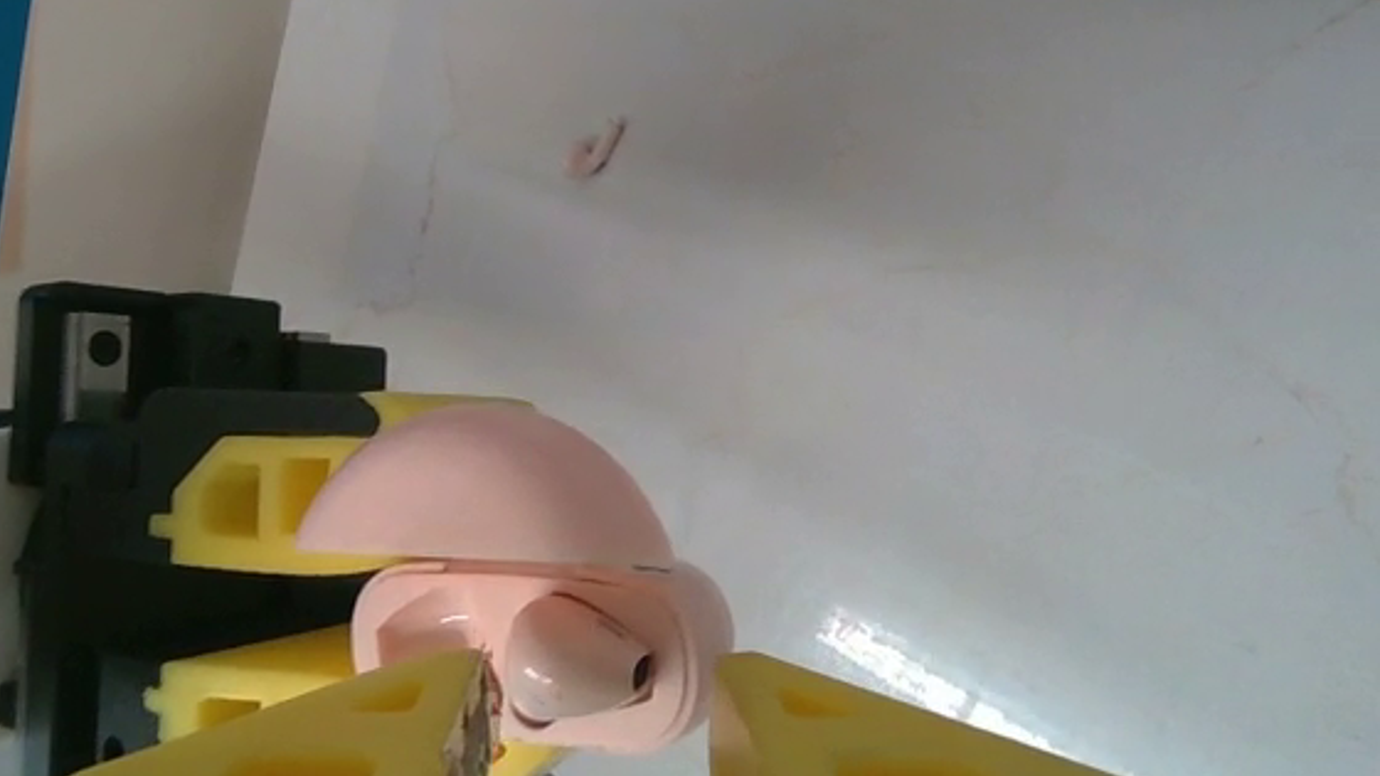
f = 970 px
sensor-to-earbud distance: 4 inches
